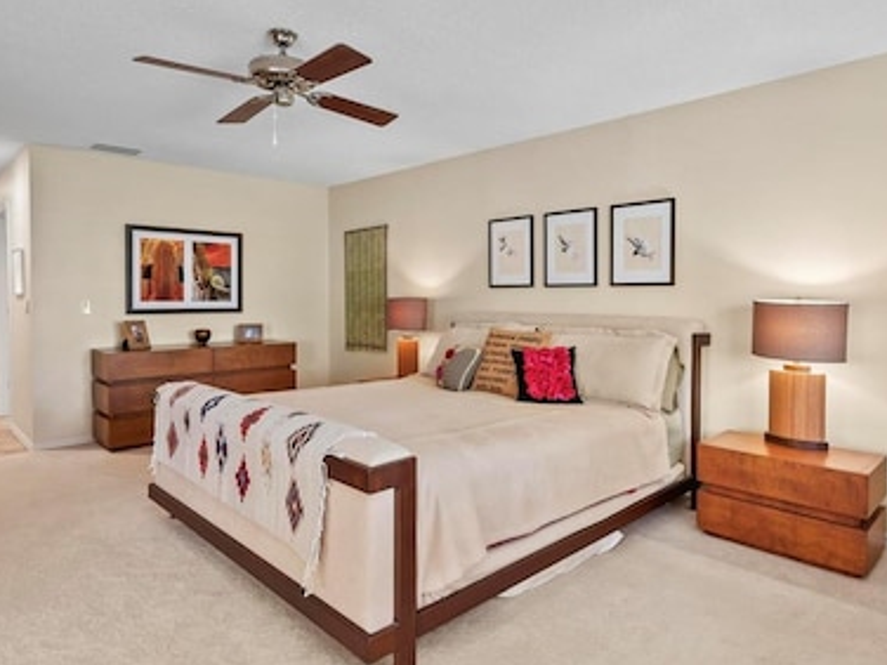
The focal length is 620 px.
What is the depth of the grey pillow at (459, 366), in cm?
424.8
